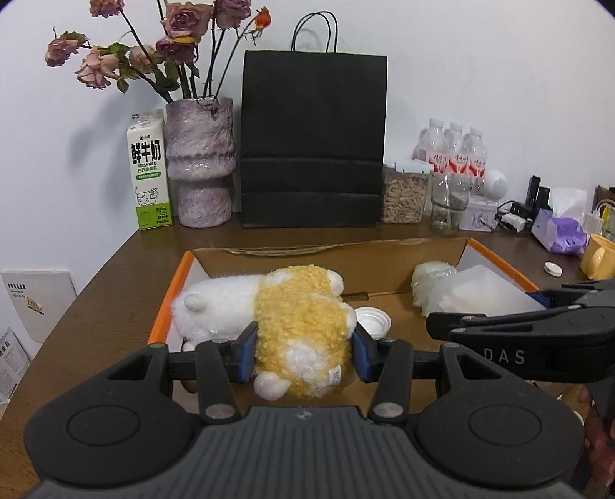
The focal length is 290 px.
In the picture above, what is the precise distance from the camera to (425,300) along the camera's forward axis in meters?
0.28

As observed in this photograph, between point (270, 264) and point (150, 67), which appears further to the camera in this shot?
point (150, 67)

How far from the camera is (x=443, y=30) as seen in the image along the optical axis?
0.46m

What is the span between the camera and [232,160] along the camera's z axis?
0.50m

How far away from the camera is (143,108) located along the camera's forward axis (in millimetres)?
496

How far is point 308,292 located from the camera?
15.2cm

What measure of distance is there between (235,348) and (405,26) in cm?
69.8

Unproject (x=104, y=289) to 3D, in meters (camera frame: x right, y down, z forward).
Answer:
(-0.277, 0.044, 0.324)

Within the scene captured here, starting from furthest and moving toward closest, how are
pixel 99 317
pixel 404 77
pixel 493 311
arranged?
pixel 404 77 > pixel 99 317 > pixel 493 311

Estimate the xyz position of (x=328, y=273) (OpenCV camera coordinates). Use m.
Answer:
(0.014, 0.010, 0.178)

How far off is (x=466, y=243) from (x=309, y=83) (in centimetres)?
35.9

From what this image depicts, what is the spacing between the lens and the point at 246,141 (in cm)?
46.1

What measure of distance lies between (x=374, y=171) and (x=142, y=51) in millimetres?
493

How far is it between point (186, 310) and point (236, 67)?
0.52m

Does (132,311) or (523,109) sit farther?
(523,109)

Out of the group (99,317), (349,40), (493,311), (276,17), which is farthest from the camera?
(349,40)

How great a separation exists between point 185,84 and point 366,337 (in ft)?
1.57

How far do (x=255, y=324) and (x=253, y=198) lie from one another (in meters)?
0.40

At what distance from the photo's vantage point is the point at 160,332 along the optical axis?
0.531 feet

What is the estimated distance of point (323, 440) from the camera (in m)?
0.05

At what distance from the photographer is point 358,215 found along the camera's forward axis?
0.53m

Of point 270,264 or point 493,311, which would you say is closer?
point 493,311

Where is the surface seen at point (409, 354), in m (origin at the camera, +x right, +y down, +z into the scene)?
(0.036, 0.034, 0.090)
